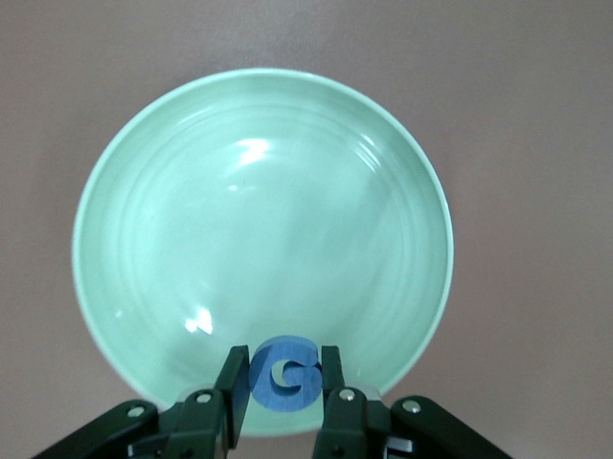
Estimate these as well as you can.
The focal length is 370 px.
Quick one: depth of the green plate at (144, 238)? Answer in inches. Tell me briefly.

I'd say 8.1 inches.

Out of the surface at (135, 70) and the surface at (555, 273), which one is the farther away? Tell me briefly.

The surface at (555, 273), it's more distant.

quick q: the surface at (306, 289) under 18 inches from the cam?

yes

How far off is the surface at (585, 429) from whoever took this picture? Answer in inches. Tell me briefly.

Roughly 10.3 inches from the viewpoint.

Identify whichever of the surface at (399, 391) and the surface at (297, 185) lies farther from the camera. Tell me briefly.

The surface at (399, 391), I'd say.

